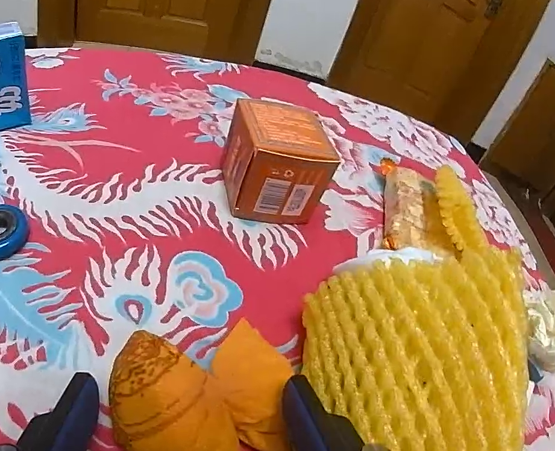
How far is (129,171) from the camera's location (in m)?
0.187

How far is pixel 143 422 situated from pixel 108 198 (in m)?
0.116

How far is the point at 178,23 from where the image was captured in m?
1.581

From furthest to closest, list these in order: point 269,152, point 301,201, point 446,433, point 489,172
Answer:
1. point 489,172
2. point 301,201
3. point 269,152
4. point 446,433

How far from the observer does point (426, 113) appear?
2.130 metres

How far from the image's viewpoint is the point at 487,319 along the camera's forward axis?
0.089 meters

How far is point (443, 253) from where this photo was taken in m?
0.202

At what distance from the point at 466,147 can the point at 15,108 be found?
2.317 meters

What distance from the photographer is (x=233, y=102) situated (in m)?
0.278

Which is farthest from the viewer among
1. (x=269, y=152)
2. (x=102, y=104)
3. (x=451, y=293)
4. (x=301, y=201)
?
(x=102, y=104)

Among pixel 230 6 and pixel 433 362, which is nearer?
pixel 433 362

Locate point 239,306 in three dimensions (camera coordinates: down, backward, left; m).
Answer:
(0.034, -0.151, 0.016)

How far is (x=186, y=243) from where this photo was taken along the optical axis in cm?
16.5

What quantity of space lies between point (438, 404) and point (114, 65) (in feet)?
1.047

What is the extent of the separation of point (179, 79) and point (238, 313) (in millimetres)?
216

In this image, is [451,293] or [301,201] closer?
[451,293]

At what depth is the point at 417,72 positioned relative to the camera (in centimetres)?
192.4

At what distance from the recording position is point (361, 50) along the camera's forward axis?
5.888 ft

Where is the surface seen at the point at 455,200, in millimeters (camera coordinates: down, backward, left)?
(-17, -192, -100)

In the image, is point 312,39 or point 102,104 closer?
point 102,104

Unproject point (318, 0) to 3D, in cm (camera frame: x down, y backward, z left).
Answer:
(-97.6, -139.6, -22.8)

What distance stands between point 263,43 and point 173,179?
5.108 ft

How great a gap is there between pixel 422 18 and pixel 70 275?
212.0 centimetres
